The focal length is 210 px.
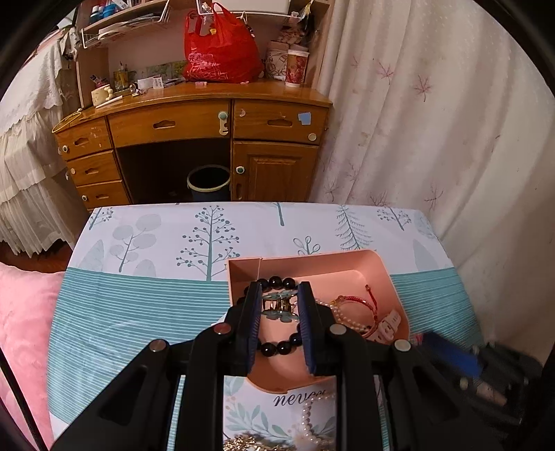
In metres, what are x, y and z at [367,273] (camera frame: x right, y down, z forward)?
(0.118, 0.050, 0.256)

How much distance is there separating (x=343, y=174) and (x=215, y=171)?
72.7cm

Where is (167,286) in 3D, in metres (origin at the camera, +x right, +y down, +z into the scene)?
(-0.130, 0.061, 0.227)

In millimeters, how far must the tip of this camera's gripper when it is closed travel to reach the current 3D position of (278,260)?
88

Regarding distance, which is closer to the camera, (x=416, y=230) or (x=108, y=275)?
(x=108, y=275)

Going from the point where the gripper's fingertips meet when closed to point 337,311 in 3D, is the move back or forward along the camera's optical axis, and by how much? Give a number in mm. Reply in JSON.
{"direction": "forward", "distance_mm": 92}

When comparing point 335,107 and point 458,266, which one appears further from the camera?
point 335,107

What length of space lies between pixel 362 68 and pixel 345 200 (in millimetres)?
438

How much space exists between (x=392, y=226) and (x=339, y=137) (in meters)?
0.424

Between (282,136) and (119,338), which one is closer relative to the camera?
(119,338)

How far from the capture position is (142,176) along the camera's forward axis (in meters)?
0.893

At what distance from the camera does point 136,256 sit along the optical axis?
9.59 inches

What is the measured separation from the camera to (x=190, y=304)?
0.714ft

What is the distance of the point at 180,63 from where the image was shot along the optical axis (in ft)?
2.590

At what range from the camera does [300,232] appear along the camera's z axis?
0.306 metres

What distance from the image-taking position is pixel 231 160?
2.555 ft

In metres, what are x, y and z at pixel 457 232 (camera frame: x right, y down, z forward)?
(0.380, -0.005, 0.326)

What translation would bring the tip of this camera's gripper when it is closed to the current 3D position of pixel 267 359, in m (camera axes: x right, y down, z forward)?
(-0.009, 0.089, 0.056)

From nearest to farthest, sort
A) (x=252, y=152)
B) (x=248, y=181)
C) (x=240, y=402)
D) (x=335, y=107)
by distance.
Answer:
(x=240, y=402), (x=335, y=107), (x=252, y=152), (x=248, y=181)

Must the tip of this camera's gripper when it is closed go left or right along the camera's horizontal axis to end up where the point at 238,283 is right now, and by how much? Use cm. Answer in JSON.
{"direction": "left", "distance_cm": 4.1}

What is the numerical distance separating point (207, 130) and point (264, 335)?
69.7 cm

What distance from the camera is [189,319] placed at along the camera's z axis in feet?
0.676

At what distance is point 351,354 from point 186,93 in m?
0.794

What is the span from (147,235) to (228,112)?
548 mm

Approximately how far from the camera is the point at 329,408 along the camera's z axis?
0.519 ft

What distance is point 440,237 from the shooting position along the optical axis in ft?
1.151

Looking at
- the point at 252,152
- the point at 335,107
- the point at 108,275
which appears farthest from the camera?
the point at 252,152
